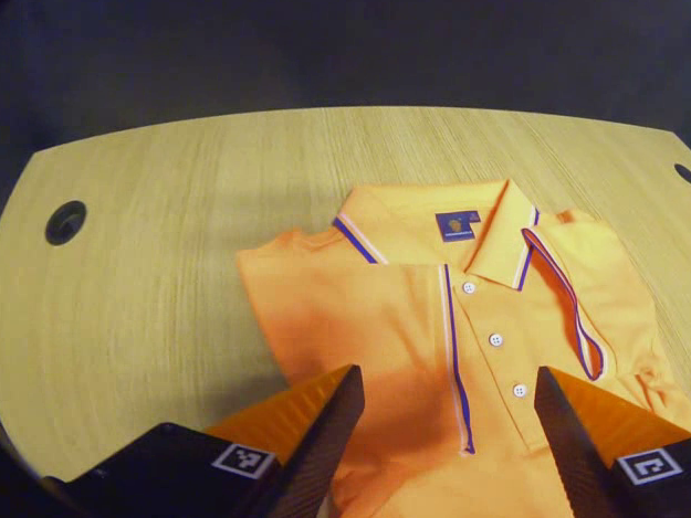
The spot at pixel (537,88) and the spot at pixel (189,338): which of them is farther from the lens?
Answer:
the spot at pixel (537,88)
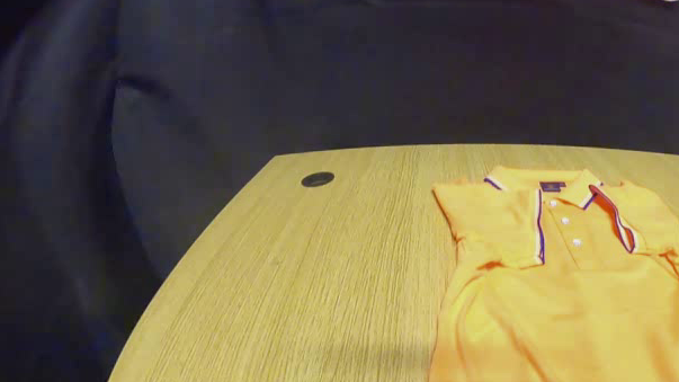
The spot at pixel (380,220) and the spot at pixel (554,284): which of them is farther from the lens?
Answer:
the spot at pixel (380,220)
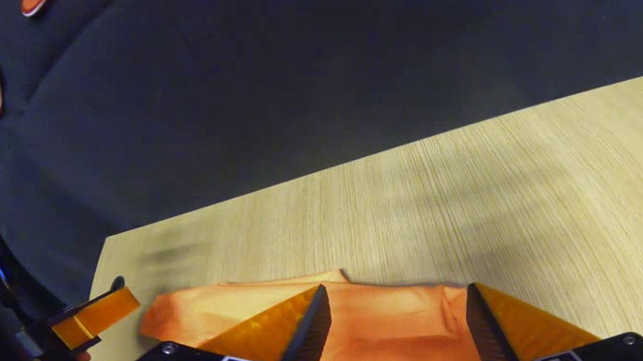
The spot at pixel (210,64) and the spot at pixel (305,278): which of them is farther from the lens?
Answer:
the spot at pixel (305,278)
